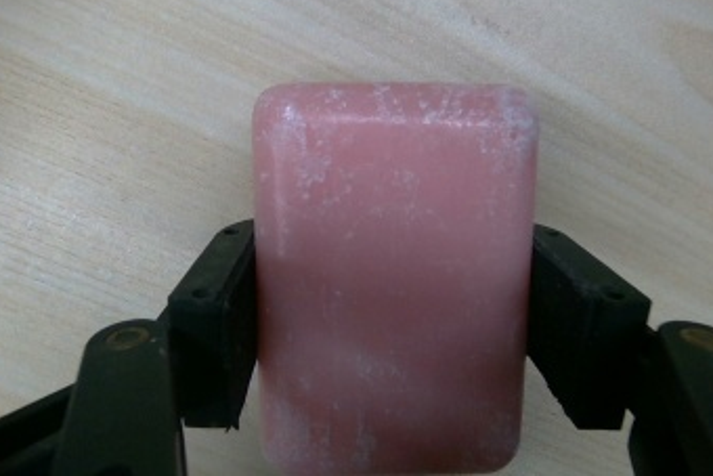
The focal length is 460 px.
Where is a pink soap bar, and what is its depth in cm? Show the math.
Location: (395, 164)
Opposite edges: (258, 278), (527, 278)
Size in the image = 527 - 258 = 269 px
Physical size ~ 4.5 cm
Depth = focal length * physical size / size in the image = 460 * 4.5 / 269 = 7.7 cm
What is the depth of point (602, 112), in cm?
10.8
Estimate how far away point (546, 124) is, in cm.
10.8
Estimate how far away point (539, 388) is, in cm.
11.5
